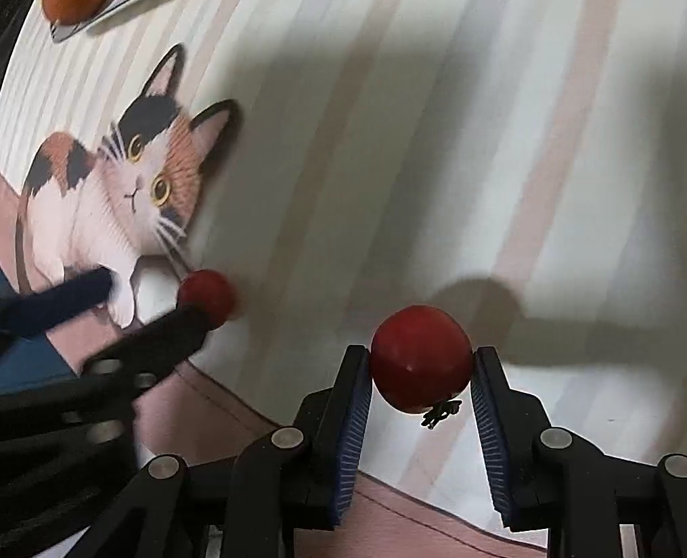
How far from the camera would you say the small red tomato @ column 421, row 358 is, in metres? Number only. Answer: 0.112
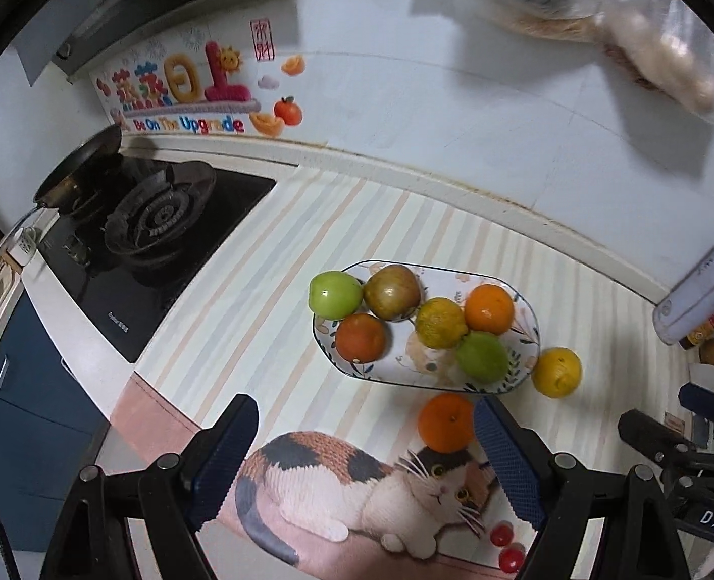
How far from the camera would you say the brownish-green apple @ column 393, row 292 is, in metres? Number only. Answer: 0.335
